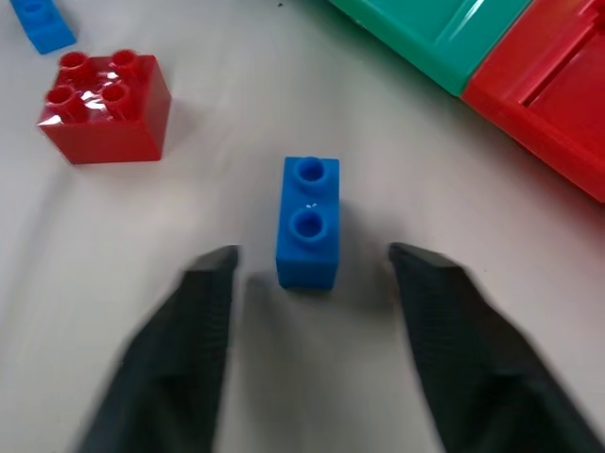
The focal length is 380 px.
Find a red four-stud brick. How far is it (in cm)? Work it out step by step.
Pixel: (105, 106)
Opposite edges: (43, 109), (169, 104)
Apparent size = sqrt((169 - 43)**2 + (109 - 104)**2) = 126 px
True size ~ 4.1 cm
Depth = focal length * true size / apparent size = 380 * 4.1 / 126 = 12.4 cm
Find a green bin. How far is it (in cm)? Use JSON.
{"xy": [444, 32], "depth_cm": 12.0}
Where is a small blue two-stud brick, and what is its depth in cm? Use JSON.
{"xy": [309, 222], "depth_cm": 9.6}
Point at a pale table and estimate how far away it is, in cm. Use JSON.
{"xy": [237, 132], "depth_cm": 13.9}
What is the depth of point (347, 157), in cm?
13.1
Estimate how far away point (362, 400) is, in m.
0.093
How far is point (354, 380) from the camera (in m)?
0.095
